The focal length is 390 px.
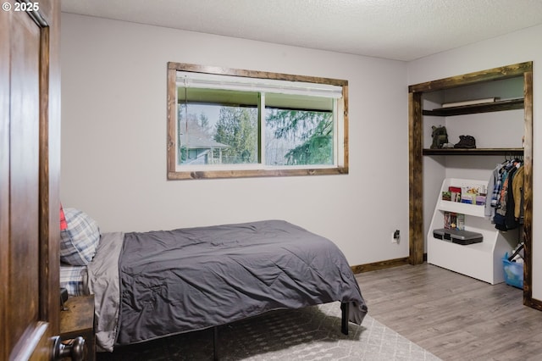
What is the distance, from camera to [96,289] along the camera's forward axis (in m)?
2.27

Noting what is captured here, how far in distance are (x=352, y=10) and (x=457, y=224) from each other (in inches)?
127

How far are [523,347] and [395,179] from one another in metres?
2.43

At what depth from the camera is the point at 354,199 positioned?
4664 mm

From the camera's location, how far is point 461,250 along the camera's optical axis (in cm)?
453

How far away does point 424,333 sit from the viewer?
3.06 meters

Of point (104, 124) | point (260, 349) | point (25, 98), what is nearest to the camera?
point (25, 98)

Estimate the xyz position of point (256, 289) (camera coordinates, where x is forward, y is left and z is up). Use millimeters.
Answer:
(2627, 101, -740)

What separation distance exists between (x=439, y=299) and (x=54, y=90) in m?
3.87

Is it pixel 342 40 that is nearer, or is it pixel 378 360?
pixel 378 360

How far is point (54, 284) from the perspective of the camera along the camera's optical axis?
86cm

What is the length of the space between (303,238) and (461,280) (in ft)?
7.58

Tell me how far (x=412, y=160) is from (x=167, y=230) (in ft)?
10.4

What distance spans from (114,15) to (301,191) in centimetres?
250

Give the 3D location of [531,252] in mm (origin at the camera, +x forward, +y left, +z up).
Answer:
(3613, -2437, -678)

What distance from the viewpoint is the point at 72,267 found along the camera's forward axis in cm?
237

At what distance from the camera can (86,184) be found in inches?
133

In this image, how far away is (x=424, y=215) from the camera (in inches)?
202

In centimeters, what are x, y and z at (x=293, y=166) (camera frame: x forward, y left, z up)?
(446, -26, 16)

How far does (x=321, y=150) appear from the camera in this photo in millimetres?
4672

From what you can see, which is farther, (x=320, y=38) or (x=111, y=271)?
(x=320, y=38)

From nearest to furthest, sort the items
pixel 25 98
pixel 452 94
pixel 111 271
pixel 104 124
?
pixel 25 98, pixel 111 271, pixel 104 124, pixel 452 94

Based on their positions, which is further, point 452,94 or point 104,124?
point 452,94
